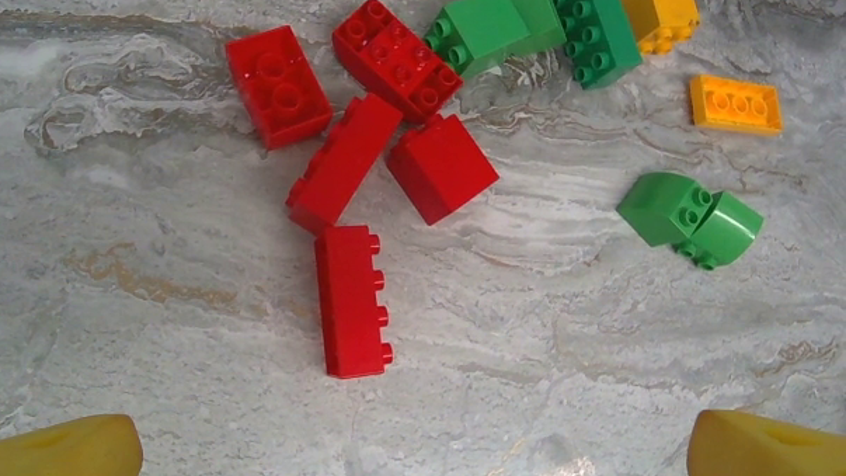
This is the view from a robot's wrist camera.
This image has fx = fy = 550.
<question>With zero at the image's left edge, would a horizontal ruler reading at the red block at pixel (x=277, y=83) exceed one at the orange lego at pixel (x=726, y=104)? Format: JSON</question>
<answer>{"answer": "no"}</answer>
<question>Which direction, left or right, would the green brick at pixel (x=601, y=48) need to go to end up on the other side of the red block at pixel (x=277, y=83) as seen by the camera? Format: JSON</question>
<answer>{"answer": "left"}</answer>
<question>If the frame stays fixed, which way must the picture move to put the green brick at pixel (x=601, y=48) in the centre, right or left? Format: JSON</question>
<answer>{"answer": "left"}</answer>
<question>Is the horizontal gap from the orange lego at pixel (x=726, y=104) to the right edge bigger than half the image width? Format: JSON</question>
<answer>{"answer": "no"}</answer>
